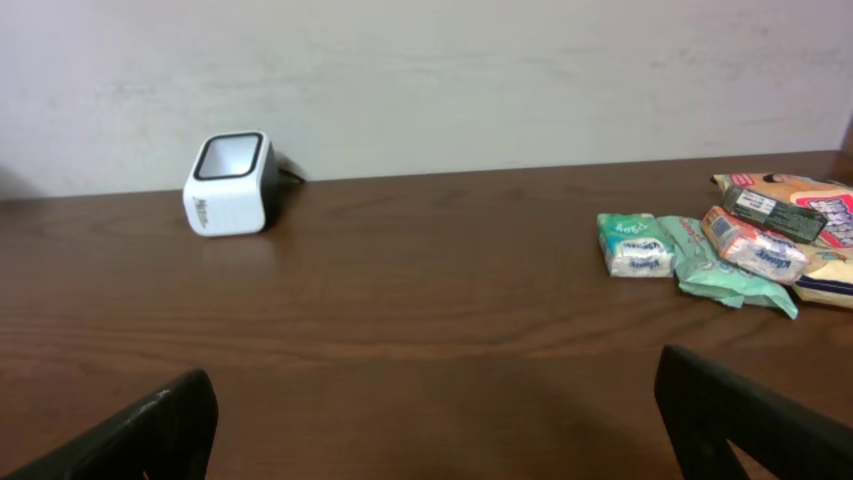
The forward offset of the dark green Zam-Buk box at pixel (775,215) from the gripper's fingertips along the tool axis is 25.5 centimeters.
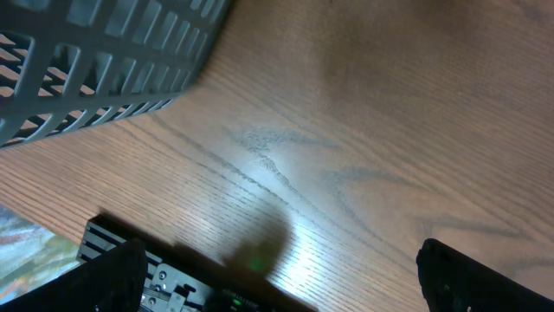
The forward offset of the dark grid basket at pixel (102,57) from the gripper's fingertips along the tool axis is 9.0 centimeters.
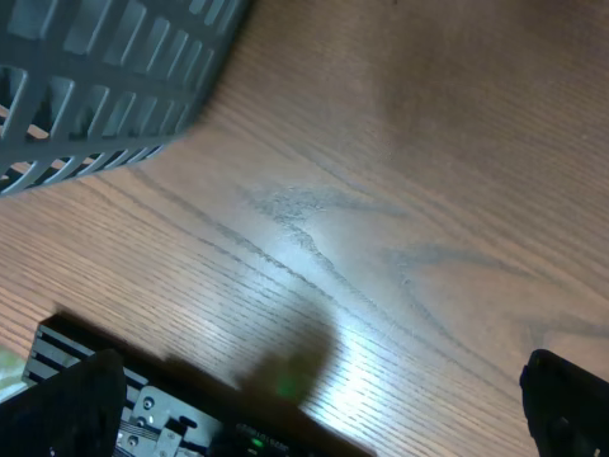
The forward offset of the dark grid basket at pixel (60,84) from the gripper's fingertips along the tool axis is 9.0 centimeters.
